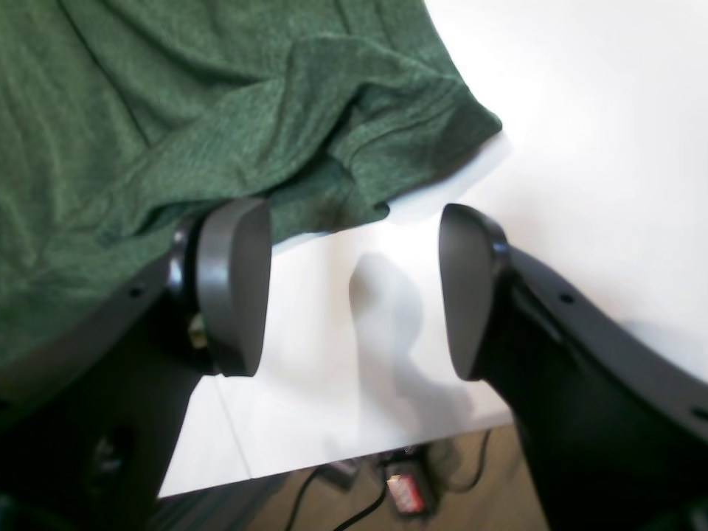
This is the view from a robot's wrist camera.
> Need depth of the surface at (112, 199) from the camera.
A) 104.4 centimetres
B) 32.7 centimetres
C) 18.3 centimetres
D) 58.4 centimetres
C
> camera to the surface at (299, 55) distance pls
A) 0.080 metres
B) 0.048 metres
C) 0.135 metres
C
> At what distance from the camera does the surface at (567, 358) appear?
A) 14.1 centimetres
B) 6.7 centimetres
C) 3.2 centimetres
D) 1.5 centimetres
B
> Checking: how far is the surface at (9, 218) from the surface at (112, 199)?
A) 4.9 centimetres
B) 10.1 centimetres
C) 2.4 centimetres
B
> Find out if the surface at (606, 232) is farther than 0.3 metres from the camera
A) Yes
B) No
B
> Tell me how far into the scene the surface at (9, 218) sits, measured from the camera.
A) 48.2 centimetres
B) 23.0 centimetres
B
